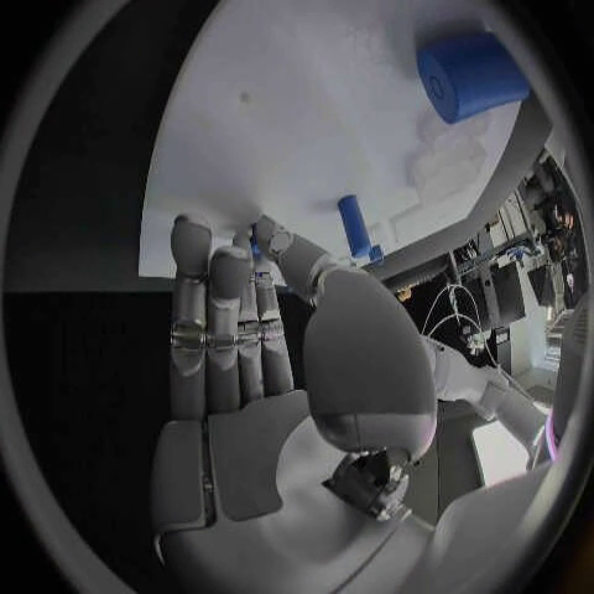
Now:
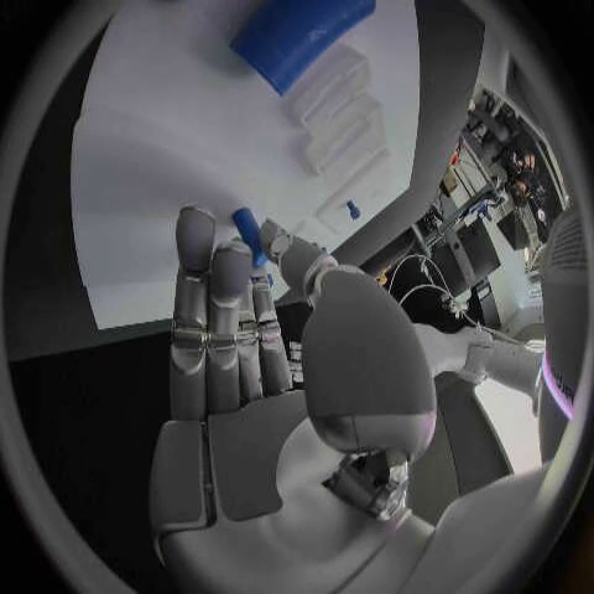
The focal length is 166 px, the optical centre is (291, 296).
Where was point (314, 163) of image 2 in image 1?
[415, 176]
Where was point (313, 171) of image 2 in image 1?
[413, 182]
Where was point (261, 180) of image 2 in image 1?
[373, 174]
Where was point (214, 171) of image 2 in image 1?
[342, 148]
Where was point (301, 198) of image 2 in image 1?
[390, 203]
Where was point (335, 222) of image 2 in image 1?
[402, 232]
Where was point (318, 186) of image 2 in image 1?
[407, 196]
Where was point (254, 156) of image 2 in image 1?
[379, 150]
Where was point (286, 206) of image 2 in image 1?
[377, 205]
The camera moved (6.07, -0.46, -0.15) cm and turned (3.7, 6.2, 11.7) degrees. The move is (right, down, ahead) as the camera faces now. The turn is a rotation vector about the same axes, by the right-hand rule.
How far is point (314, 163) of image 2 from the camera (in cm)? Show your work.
Same point in image 1: (415, 176)
Lens distortion: too large to triangulate
Estimated depth ~ 13.1 cm
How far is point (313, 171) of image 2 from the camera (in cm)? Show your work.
Same point in image 1: (413, 182)
Lens distortion: too large to triangulate
Estimated depth ~ 13.9 cm
